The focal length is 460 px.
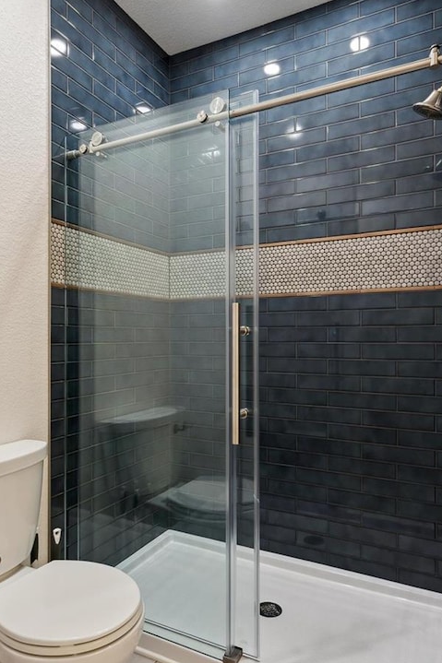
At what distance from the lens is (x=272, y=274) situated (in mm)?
2448

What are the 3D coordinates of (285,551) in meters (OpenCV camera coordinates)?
(0.34, 1.16, 2.40)

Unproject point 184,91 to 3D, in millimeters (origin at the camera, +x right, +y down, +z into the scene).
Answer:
(-224, -1447, 2751)

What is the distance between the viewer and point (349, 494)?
2.26 m

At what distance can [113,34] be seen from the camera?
7.60 feet

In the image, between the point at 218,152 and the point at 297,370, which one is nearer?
the point at 218,152

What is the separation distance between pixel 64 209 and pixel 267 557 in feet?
6.56

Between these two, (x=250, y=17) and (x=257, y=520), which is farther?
(x=250, y=17)

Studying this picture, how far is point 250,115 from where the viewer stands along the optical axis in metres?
1.63

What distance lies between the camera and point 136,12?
240cm

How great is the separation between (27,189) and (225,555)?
1.61 meters

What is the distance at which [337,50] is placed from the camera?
7.58ft

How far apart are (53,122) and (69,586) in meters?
1.79

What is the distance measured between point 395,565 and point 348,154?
1994 mm

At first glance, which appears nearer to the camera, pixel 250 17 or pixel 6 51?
pixel 6 51

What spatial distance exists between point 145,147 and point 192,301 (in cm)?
70

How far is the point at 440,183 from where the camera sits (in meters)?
2.08

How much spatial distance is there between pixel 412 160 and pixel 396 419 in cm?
121

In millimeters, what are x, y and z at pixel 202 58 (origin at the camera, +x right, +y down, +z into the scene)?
(-110, -1603, 2679)

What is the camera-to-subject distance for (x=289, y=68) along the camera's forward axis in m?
2.42

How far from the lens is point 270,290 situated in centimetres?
246
